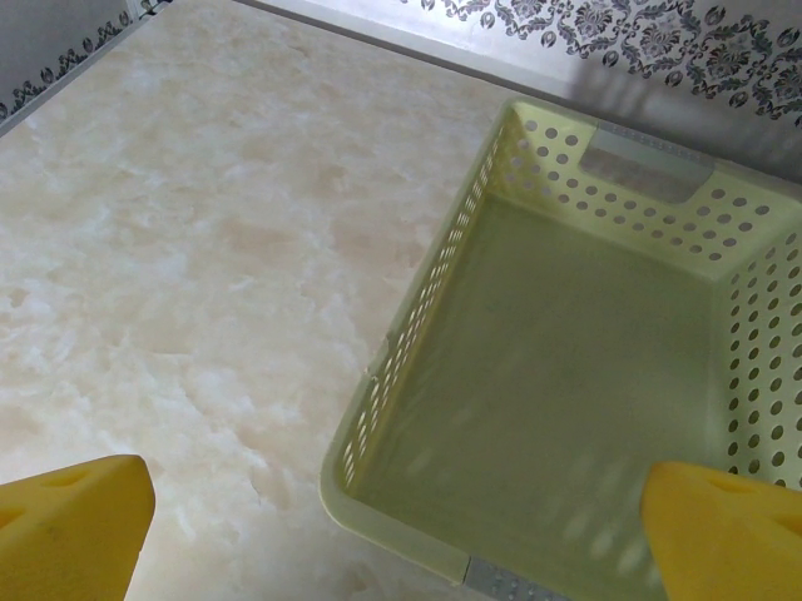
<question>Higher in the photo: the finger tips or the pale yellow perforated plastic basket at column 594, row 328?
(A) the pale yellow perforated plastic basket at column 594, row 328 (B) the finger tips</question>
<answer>A</answer>
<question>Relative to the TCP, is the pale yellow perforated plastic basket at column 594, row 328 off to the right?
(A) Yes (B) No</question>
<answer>A</answer>
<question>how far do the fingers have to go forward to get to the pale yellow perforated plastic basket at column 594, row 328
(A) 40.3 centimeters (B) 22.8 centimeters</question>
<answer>B</answer>
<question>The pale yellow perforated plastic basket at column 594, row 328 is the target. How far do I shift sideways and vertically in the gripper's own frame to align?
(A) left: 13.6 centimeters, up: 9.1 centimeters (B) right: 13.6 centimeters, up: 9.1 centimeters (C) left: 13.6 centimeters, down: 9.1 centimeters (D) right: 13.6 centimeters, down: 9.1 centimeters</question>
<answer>D</answer>
